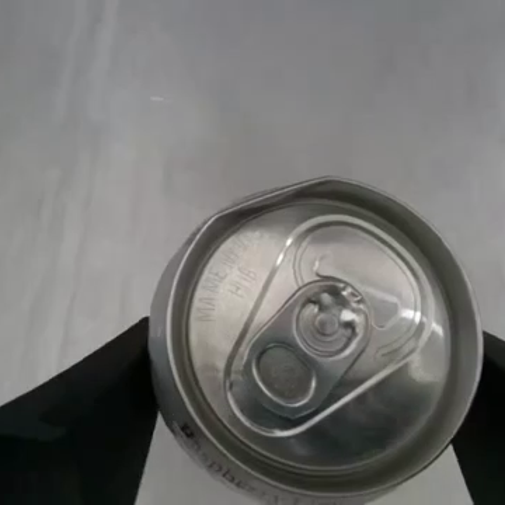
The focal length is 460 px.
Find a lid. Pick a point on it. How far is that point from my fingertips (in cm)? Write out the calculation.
Where the fingertips would meet: pixel (285, 336), depth ≈ 11.0 cm
Lid: pixel (321, 314), depth ≈ 8.1 cm
Forward = object depth − fingertip depth = 8.1 − 11.0 = -2.9 cm
Right of the fingertips ≈ 0.4 cm
Down from the fingertips ≈ -0.9 cm
Distance = √(forward² + right² + down²) = √((-2.9)² + 0.4² + (-0.9)²) = 3.1 cm
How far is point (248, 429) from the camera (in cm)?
7.7
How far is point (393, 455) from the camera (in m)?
0.076
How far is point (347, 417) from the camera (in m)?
0.077
